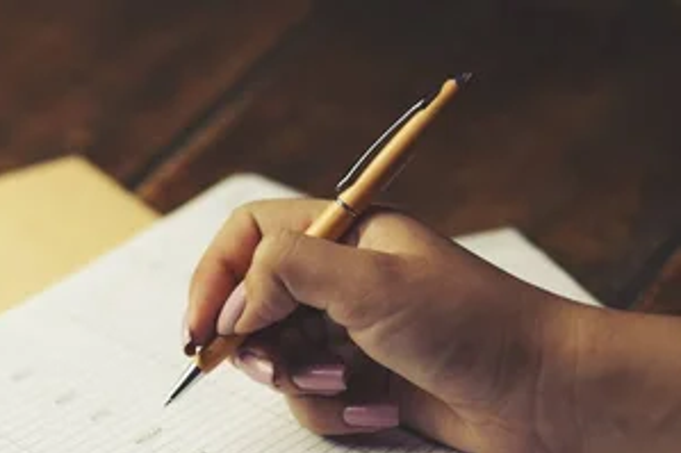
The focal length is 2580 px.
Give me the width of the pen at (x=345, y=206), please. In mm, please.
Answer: Just about 9 mm.
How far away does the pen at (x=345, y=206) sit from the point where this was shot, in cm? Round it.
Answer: That's 79 cm.
